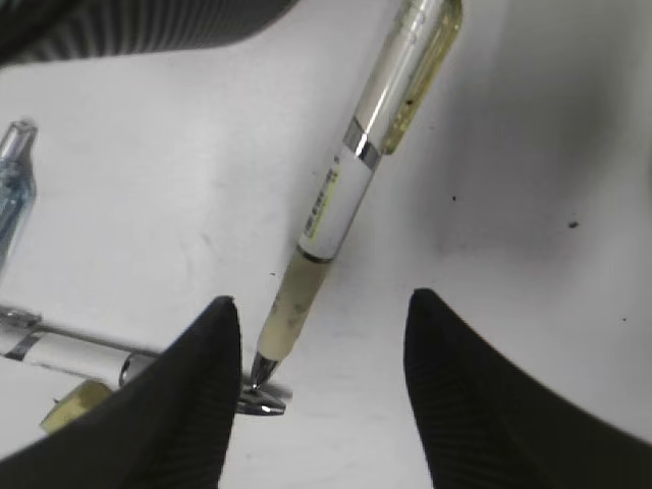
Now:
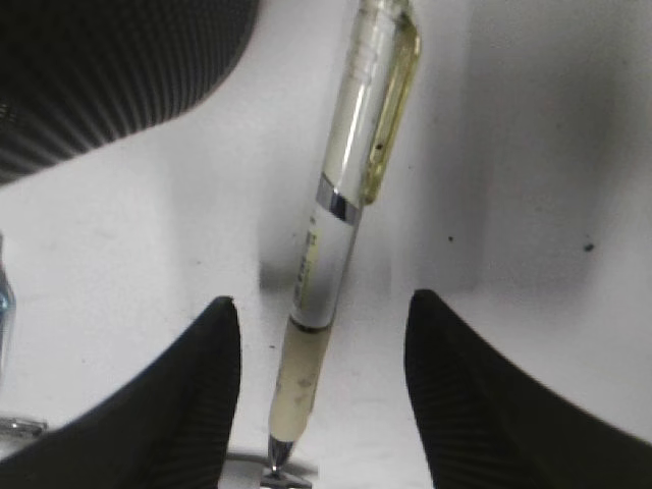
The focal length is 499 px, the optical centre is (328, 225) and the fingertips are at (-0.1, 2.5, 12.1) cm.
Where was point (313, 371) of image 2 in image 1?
[308, 298]
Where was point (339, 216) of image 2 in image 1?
[362, 159]
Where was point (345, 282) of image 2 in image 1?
[354, 222]
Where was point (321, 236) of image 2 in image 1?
[341, 175]
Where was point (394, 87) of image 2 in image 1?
[433, 48]
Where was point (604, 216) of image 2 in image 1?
[593, 198]
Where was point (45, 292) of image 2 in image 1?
[66, 189]
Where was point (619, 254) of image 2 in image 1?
[603, 234]
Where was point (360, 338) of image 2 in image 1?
[355, 277]
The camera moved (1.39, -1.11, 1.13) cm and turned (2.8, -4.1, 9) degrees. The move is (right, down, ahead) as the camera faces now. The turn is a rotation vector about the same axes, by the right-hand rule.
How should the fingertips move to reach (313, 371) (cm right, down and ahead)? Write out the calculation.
In image 1: (308, 298)
Lens distortion: small
With the camera's turn undone = (308, 298) rotated by (-2.8, 4.1, -9) degrees = (357, 323)
Disparity in y = 323 - 371 = -48 px
Pixels from centre = 323 - 225 = 98 px
Depth = (focal length · move down - pixels from centre · move ahead) / disparity = (499 · (-1.11) - 98 · 1.13) / (-48) = (-553.89 - 110.74) / (-48) = -664.63 / (-48) = 13.8 cm
Right of the camera = (x - centre x) · depth / focal length = (313 - 328) · 13.8 / 499 = -0.4 cm
Down from the camera = (y - centre y) · depth / focal length = (371 - 225) · 13.8 / 499 = 4.0 cm
From the fingertips = (right, down, depth) - fingertips = (-0.4, 4.0, 13.8) - (-0.1, 2.5, 12.1) = (-0.3, 1.5, 1.7) cm
Would closing now pinch that exact spot? no
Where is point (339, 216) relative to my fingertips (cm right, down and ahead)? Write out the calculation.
In image 1: (362, 159)
Lens distortion: small
With the camera's turn undone = (362, 159) rotated by (-2.8, 4.1, -9) degrees = (389, 176)
Disparity in x = 389 - 339 = 50 px
Pixels from centre = 389 - 328 = 61 px
Depth = (focal length · move right - pixels from centre · move ahead) / disparity = (499 · 1.39 - 61 · 1.13) / 50 = (693.61 - 68.93) / 50 = 624.68 / 50 = 12.5 cm
Right of the camera = (x - centre x) · depth / focal length = (339 - 328) · 12.5 / 499 = 0.3 cm
Down from the camera = (y - centre y) · depth / focal length = (216 - 225) · 12.5 / 499 = -0.2 cm
From the fingertips = (right, down, depth) - fingertips = (0.3, -0.2, 12.5) - (-0.1, 2.5, 12.1) = (0.4, -2.7, 0.4) cm
Would closing now pinch that exact spot? no
